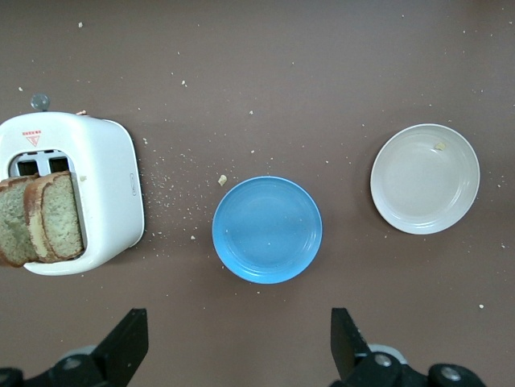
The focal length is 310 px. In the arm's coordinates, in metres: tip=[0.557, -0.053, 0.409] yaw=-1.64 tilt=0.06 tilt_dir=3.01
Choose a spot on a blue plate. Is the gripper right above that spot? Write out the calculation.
Blue plate: pixel (267, 222)
Going straight down, the gripper lands at: (255, 197)
Gap right in the image ≈ 0.020 m
Gap up in the image ≈ -0.047 m
Image right, in the arm's axes = (cos(yaw), sin(yaw)) = (cos(-1.64), sin(-1.64)) = (-0.069, -0.998)
Image up, in the arm's axes = (-sin(yaw), cos(yaw)) = (0.998, -0.069)
Move = gap right × image right + gap up × image up = 0.020 × (-0.069, -0.998) + (-0.047) × (0.998, -0.069) = (-0.048, -0.017) m
Target = tip + move = (0.557, -0.053) + (-0.048, -0.017) = (0.509, -0.070) m
Distance to move = √((-0.048)² + (-0.017)²) = 0.051 m
Lined up (within 0.02 m)? 0.051 ≥ 0.02, so no
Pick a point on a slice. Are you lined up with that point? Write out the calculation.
Slice: pixel (49, 197)
Going straight down, the gripper lands at: (255, 197)
Gap right in the image ≈ -0.243 m
Gap up in the image ≈ 0.034 m
Image right, in the arm's axes = (cos(yaw), sin(yaw)) = (cos(-1.64), sin(-1.64)) = (-0.069, -0.998)
Image up, in the arm's axes = (-sin(yaw), cos(yaw)) = (0.998, -0.069)
Move = gap right × image right + gap up × image up = -0.243 × (-0.069, -0.998) + 0.034 × (0.998, -0.069) = (0.051, 0.240) m
Target = tip + move = (0.557, -0.053) + (0.051, 0.240) = (0.608, 0.187) m
Distance to move = √(0.051² + 0.240²) = 0.245 m
Lined up (within 0.02 m)? 0.245 ≥ 0.02, so no
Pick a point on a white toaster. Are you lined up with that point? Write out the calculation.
White toaster: pixel (45, 143)
Going straight down, the gripper lands at: (255, 197)
Gap right in the image ≈ -0.270 m
Gap up in the image ≈ 0.101 m
Image right, in the arm's axes = (cos(yaw), sin(yaw)) = (cos(-1.64), sin(-1.64)) = (-0.069, -0.998)
Image up, in the arm's axes = (-sin(yaw), cos(yaw)) = (0.998, -0.069)
Move = gap right × image right + gap up × image up = -0.270 × (-0.069, -0.998) + 0.101 × (0.998, -0.069) = (0.119, 0.262) m
Target = tip + move = (0.557, -0.053) + (0.119, 0.262) = (0.676, 0.209) m
Distance to move = √(0.119² + 0.262²) = 0.288 m
Lined up (within 0.02 m)? 0.288 ≥ 0.02, so no
